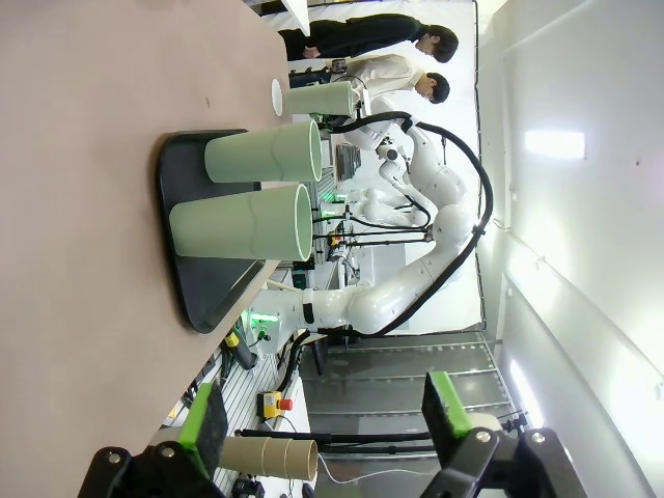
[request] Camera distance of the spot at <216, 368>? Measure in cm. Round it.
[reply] ~81 centimeters.
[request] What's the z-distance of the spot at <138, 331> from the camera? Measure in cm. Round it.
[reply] ~35 centimeters.
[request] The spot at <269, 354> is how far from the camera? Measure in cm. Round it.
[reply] ~110 centimeters.
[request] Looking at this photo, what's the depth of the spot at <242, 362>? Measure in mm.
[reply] ~906 millimeters.
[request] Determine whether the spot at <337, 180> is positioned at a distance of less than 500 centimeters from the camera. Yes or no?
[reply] Yes.
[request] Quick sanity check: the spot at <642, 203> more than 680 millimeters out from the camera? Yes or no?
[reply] Yes.
